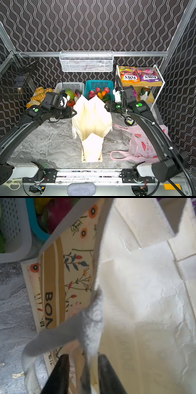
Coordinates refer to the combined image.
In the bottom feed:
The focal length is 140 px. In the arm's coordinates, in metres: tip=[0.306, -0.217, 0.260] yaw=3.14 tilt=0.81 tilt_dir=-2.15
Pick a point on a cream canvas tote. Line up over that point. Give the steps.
Cream canvas tote: at (145, 298)
Spot straight below the gripper: (27, 328)
Offset right in the picture ≈ 0.173 m
Offset up in the picture ≈ 0.057 m
Picture right, in the arm's axes = (cos(yaw), sin(yaw)) = (cos(3.14), sin(3.14)) = (-1.000, 0.002)
Picture up, in the arm's axes = (-sin(yaw), cos(yaw)) = (-0.002, -1.000)
Move = offset right × picture right + offset up × picture up = 0.173 × (-1.000, 0.002) + 0.057 × (-0.002, -1.000) = (-0.173, -0.057) m
New position = tip + move = (0.306, -0.217) + (-0.173, -0.057) = (0.133, -0.274) m
Length of the move = √((-0.173)² + (-0.057)²) = 0.182 m
Lined up to begin with (within 0.02 m)? 0.182 ≥ 0.02, so no
